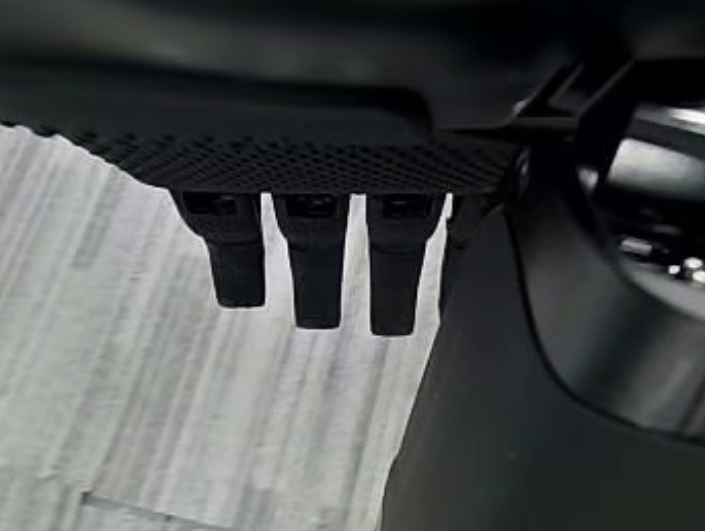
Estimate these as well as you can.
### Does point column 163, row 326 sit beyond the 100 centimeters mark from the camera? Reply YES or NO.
NO.

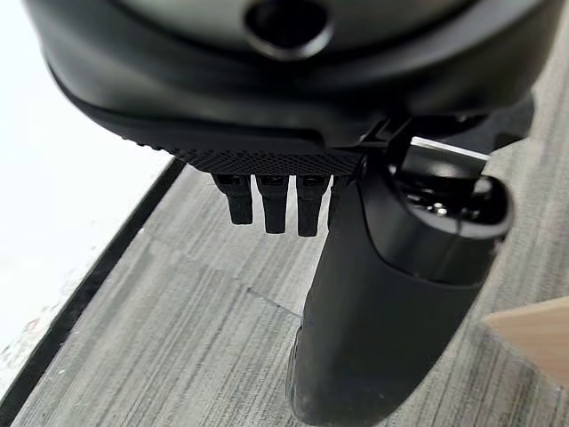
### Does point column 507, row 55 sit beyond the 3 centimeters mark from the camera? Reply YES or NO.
YES.

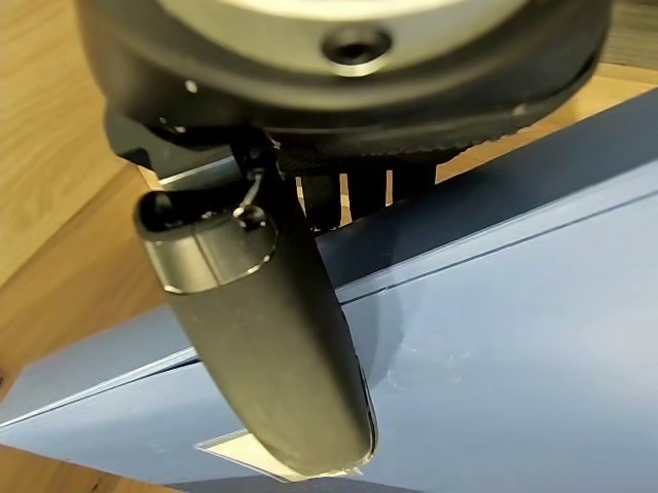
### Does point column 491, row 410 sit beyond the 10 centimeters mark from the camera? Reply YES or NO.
YES.

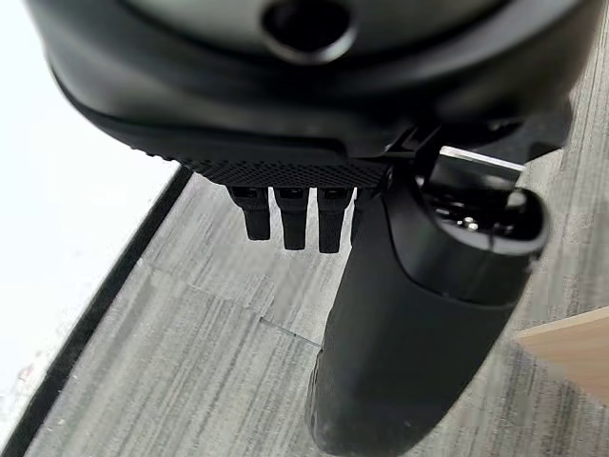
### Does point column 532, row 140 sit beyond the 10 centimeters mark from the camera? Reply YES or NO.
NO.

